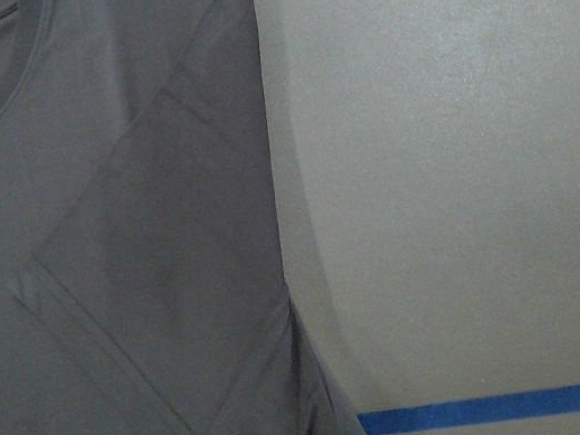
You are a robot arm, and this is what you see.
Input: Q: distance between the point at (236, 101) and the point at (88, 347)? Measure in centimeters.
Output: 14.7 cm
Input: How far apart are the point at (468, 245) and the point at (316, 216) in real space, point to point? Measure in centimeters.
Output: 6.8 cm
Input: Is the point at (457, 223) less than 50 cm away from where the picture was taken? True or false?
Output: true
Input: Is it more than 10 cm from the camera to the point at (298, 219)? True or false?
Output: true
